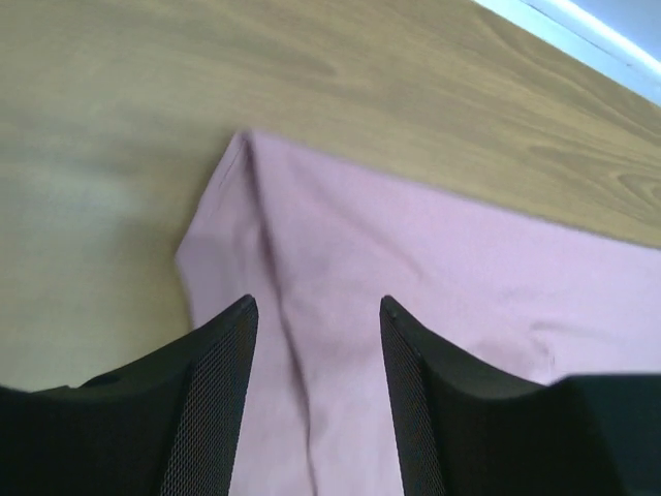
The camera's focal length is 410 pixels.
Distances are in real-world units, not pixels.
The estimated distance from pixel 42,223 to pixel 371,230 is sixteen centimetres.
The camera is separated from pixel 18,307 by seventeen centimetres.
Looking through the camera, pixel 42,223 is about seventeen centimetres away.
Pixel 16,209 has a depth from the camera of seventeen centimetres.
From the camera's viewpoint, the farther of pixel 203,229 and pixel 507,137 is pixel 507,137.
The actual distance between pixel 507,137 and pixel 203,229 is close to twenty centimetres.
